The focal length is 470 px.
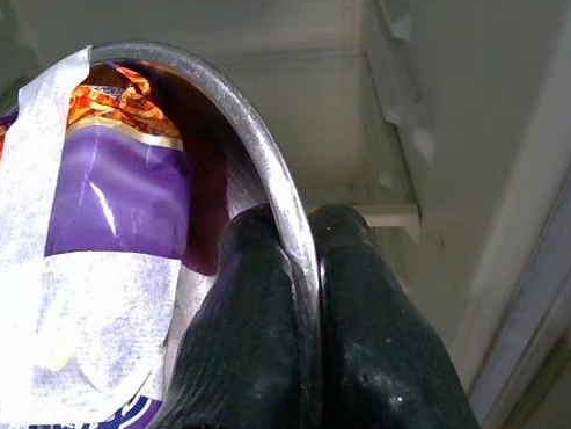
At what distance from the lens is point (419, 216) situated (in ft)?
0.888

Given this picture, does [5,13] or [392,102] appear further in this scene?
[5,13]

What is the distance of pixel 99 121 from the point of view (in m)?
0.117

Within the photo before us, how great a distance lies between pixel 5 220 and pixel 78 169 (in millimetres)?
25

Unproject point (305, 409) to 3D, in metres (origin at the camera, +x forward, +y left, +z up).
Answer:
(0.064, -0.003, -0.026)

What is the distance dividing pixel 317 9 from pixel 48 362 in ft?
1.287

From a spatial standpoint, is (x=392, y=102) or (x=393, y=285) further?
(x=392, y=102)

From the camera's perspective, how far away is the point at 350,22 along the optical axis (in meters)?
0.423

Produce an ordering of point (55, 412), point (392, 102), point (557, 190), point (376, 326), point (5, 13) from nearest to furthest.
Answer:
point (376, 326)
point (55, 412)
point (557, 190)
point (392, 102)
point (5, 13)

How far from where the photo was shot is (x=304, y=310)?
7.0 cm

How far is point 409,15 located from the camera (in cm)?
26.3

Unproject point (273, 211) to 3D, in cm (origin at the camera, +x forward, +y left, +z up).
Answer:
(8.1, 0.2, 0.0)

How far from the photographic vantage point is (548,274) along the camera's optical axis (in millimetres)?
161

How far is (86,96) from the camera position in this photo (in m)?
0.120

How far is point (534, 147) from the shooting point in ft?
0.477

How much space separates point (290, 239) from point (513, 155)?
11.3 centimetres

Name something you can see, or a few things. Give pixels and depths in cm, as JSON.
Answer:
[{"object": "purple snack packet", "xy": [100, 220], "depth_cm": 10.7}]
